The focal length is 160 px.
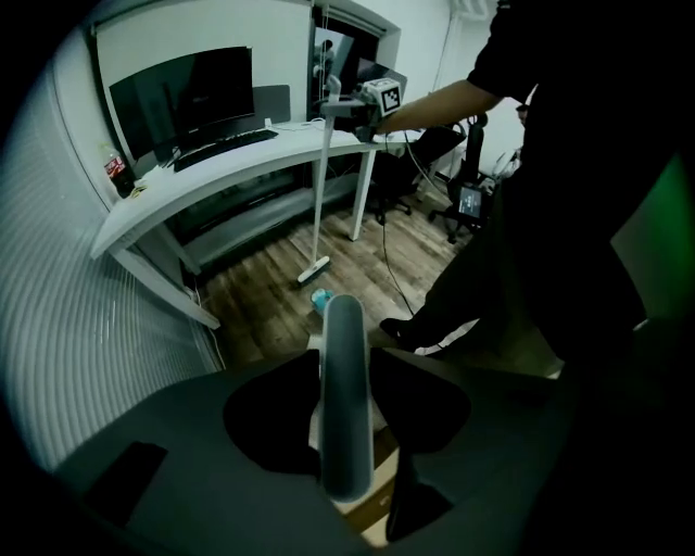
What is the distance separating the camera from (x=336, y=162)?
1.46 meters

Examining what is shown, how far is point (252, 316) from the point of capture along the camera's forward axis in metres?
0.86

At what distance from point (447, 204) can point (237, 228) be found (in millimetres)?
2354

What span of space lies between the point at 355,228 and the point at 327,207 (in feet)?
1.54

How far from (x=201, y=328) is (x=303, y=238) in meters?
0.90

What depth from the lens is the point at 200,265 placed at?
0.96 metres

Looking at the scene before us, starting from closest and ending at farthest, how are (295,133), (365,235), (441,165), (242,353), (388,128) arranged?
(388,128) < (295,133) < (242,353) < (365,235) < (441,165)

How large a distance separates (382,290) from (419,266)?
0.40 meters

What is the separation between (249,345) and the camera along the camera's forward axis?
765 mm

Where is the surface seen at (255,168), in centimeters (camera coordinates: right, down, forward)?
(-29.1, -34.8, 44.1)

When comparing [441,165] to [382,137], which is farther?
[441,165]

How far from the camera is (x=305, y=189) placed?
1.46 m

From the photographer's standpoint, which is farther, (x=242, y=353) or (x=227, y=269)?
(x=227, y=269)

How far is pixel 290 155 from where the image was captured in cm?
48.1

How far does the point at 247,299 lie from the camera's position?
35.74 inches

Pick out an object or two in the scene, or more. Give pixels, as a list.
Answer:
- broom (320, 184)
- monitor (196, 93)

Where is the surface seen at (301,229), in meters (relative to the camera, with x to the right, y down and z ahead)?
(-0.351, -0.367, 1.269)

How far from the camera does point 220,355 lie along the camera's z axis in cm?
70.4
